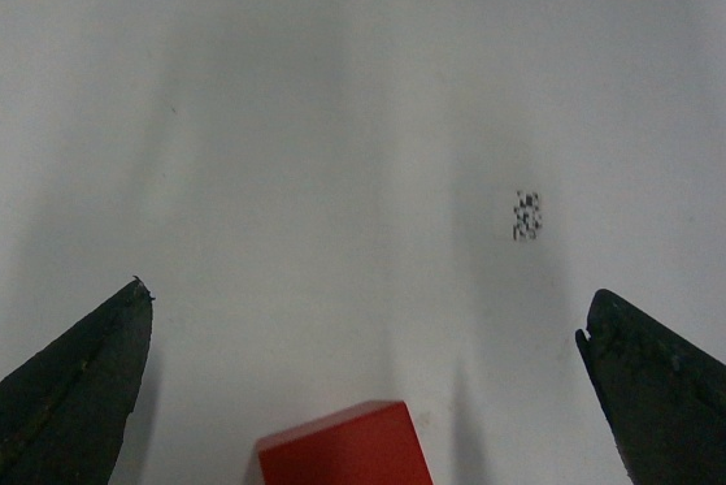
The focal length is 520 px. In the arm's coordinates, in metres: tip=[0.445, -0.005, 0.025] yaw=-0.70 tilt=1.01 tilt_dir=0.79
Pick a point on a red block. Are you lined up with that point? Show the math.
Red block: at (346, 447)
Where the gripper would land if lowered vertically: (324, 350)
Offset right in the image ≈ 0.002 m
Offset up in the image ≈ -0.026 m
Image right, in the arm's axes = (cos(yaw), sin(yaw)) = (cos(-0.70), sin(-0.70)) = (0.765, -0.644)
Image up, in the arm's axes = (-sin(yaw), cos(yaw)) = (0.644, 0.765)
Move = offset right × image right + offset up × image up = 0.002 × (0.765, -0.644) + (-0.026) × (0.644, 0.765) = (-0.015, -0.021) m
Target = tip + move = (0.445, -0.005) + (-0.015, -0.021) = (0.430, -0.026) m
Length of the move = √((-0.015)² + (-0.021)²) = 0.026 m
Lined up (within 0.02 m)? 0.026 ≥ 0.02, so no
